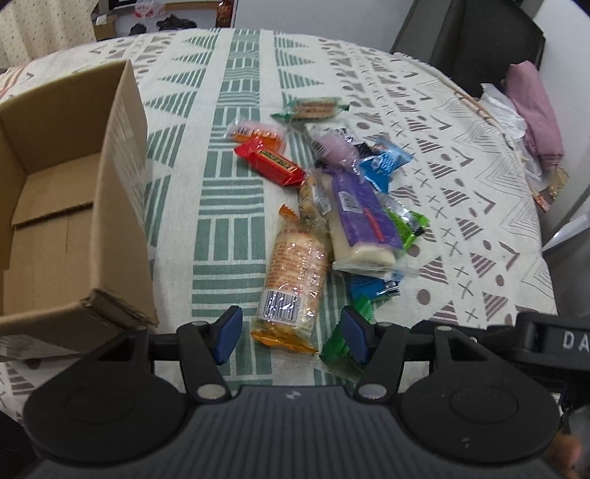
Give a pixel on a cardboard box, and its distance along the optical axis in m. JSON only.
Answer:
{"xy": [70, 206], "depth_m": 0.172}

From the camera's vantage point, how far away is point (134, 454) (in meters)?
0.03

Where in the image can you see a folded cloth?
(534,110)

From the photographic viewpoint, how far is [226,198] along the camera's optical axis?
220 mm

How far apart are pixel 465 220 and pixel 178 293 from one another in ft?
0.98

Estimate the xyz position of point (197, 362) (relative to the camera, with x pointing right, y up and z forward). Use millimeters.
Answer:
(-28, -34, 72)

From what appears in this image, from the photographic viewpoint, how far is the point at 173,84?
300 mm

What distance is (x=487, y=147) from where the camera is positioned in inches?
13.43

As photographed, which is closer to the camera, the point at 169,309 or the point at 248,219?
the point at 169,309

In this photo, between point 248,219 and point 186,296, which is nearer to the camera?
point 186,296

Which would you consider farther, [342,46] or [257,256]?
[342,46]

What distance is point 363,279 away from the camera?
193 mm

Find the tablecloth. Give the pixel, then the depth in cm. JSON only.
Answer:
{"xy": [236, 92], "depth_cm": 30.7}

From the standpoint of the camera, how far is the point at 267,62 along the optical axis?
36.6 centimetres

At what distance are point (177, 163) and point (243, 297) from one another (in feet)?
0.46

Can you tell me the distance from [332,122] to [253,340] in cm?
24.2

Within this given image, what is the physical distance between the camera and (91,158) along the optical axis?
0.20 meters

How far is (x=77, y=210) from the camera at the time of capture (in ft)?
0.58

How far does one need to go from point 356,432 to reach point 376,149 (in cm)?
26.2

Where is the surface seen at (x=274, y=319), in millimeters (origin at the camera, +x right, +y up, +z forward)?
(-11, -44, 158)
